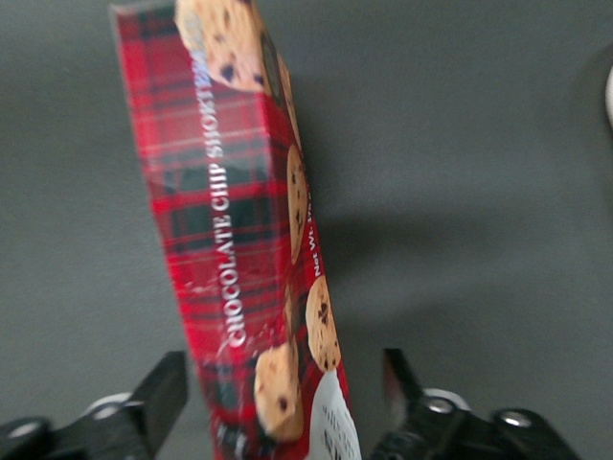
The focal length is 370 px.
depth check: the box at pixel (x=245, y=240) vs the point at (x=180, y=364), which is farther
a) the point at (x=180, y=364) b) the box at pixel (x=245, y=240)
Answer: a
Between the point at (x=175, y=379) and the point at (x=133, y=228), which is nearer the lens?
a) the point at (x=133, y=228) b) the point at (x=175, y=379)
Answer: b
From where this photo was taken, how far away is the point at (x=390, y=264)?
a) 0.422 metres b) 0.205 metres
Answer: b
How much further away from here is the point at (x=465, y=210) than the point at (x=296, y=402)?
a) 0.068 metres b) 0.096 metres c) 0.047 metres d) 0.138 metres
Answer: b
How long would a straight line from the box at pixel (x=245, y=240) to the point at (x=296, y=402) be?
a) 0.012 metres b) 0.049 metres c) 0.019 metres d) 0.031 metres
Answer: b
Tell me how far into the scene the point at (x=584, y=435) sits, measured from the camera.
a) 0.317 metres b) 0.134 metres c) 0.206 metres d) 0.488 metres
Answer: c
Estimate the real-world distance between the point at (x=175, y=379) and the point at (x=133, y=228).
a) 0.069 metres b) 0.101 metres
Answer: b
